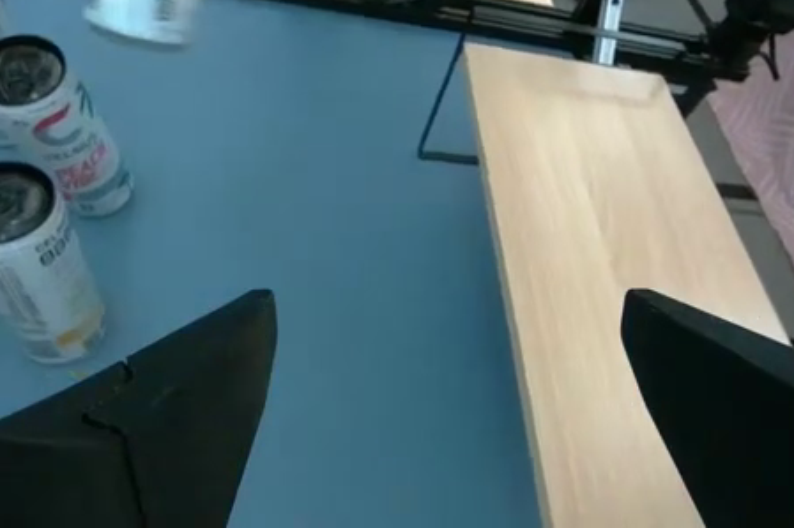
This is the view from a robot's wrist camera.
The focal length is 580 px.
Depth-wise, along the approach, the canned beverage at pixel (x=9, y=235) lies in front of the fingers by 178 mm.
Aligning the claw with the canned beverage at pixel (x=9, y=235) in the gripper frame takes 214 mm to the left and 55 mm down.
